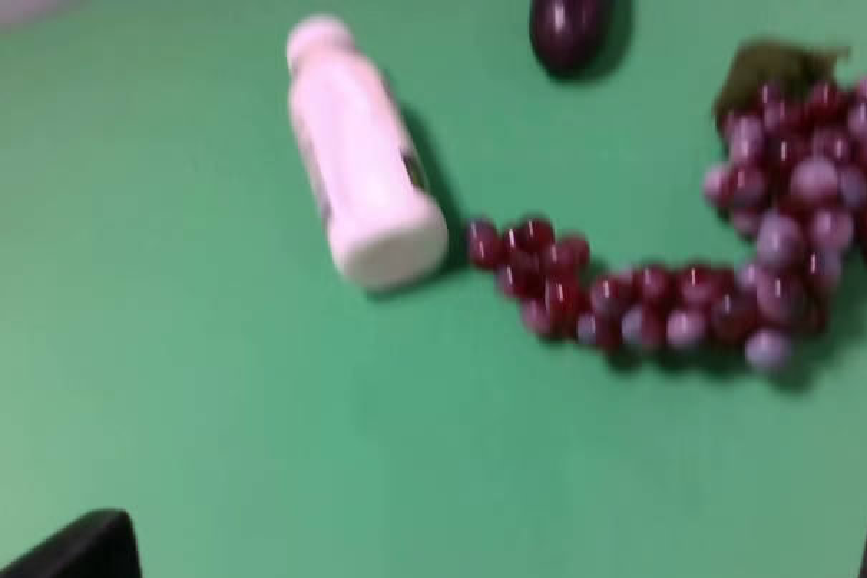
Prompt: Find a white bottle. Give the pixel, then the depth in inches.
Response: (357, 155), 15 inches

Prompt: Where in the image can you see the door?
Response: I can't answer that: there isn't a door in the photo.

